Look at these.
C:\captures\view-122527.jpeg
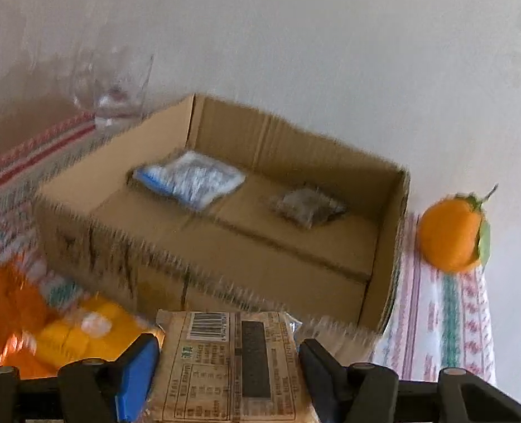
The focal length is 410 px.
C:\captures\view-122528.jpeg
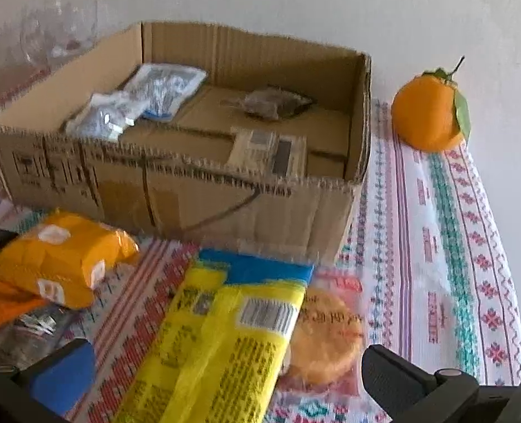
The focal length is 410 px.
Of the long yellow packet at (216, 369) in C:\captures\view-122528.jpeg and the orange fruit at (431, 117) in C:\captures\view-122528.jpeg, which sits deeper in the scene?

orange fruit

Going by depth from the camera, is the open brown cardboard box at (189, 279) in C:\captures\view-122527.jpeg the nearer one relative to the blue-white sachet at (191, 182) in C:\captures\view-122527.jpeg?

Yes.

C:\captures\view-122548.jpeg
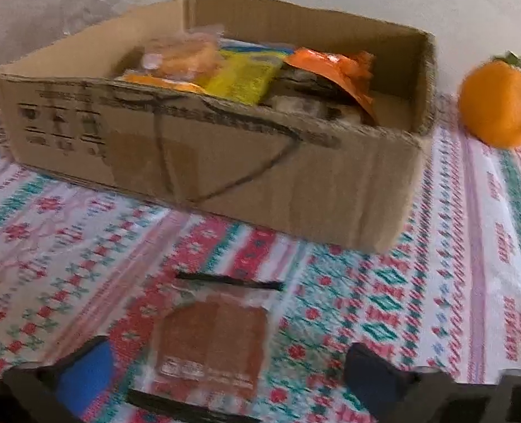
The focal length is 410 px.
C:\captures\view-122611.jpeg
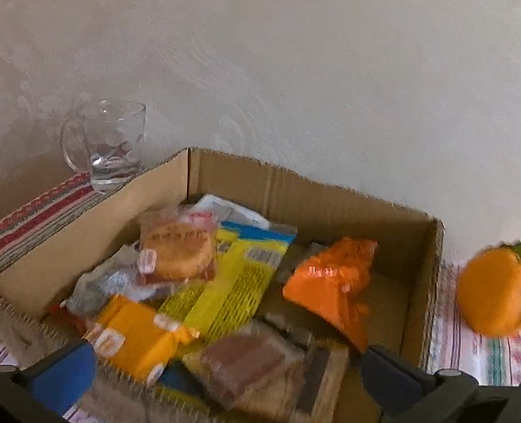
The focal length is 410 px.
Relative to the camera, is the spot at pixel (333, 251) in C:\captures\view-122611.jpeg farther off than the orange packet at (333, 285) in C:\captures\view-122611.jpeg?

Yes.

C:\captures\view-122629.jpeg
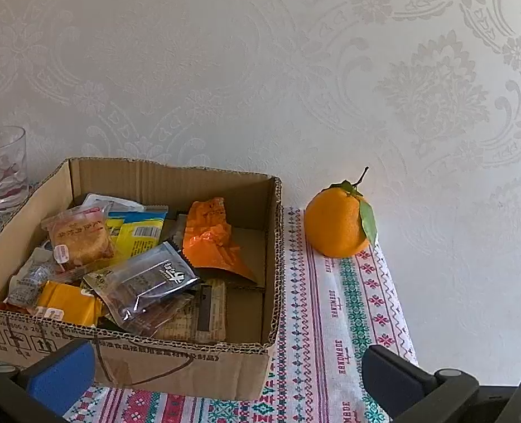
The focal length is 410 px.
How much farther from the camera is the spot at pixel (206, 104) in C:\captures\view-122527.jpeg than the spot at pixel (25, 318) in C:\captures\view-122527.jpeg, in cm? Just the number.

22.4

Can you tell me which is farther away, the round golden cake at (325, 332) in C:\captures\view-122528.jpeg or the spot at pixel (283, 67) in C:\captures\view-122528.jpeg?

spot at pixel (283, 67) in C:\captures\view-122528.jpeg

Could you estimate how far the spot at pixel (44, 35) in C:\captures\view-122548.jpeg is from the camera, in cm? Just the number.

54.8

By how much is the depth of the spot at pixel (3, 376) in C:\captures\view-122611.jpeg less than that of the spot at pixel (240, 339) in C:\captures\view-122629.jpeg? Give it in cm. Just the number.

26.1

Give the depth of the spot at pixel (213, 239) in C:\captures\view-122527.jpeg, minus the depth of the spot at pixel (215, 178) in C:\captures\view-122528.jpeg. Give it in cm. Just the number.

13.2

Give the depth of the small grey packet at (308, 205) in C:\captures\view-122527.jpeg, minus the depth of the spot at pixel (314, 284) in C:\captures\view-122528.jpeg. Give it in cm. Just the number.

17.0

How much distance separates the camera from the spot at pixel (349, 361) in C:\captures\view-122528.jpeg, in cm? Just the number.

19.8

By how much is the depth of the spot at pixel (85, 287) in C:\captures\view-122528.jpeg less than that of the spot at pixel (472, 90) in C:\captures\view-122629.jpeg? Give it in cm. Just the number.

27.2

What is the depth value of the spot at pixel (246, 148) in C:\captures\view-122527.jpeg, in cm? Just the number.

46.3

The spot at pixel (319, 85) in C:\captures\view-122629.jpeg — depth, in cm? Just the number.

47.3

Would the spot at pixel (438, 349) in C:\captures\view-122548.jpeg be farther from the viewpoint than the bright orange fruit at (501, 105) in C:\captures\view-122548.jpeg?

No.

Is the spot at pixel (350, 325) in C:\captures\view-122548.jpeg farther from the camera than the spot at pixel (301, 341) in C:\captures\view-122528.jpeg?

No.

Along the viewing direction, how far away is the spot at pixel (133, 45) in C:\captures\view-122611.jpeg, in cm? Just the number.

45.2

